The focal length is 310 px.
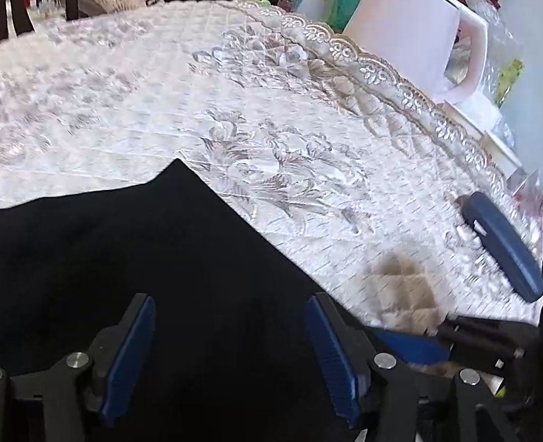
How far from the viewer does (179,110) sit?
0.264 metres

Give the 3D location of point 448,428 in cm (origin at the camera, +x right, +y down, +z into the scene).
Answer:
(4.5, 4.9, 5.4)

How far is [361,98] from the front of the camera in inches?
13.22

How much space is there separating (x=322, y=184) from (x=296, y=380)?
0.161 meters

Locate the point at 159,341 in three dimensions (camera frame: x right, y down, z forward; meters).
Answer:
(-0.051, 0.057, 0.130)

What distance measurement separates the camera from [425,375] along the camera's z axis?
7.4 centimetres

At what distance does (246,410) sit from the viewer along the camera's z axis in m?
0.124

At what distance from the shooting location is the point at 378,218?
0.252 m

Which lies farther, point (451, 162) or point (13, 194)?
point (451, 162)

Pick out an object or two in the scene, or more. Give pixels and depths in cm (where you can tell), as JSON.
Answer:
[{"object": "pink kettle", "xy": [409, 21], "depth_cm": 27.5}, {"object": "quilted floral tablecloth", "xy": [82, 107], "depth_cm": 23.1}, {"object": "black pants", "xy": [113, 273], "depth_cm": 13.9}, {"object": "dark blue case", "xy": [503, 246]}]

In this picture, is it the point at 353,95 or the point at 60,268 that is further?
the point at 353,95

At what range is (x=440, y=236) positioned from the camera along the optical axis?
10.52 inches

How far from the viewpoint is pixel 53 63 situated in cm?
26.6

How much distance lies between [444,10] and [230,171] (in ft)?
1.024

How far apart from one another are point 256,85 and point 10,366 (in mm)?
343

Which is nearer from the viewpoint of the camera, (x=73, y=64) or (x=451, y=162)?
(x=73, y=64)

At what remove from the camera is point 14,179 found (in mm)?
166

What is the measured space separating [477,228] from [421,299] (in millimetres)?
143
